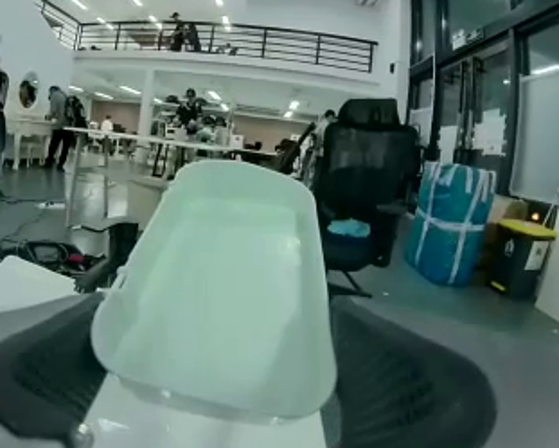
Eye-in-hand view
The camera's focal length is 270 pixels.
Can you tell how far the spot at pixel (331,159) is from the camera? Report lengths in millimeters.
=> 1487 mm
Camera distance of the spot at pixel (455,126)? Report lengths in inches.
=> 133.9 in
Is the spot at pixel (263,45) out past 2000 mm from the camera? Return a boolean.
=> true
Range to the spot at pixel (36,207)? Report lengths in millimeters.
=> 1801 mm
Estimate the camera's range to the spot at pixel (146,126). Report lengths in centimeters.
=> 497.7 cm
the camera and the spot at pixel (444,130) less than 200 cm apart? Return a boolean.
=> false
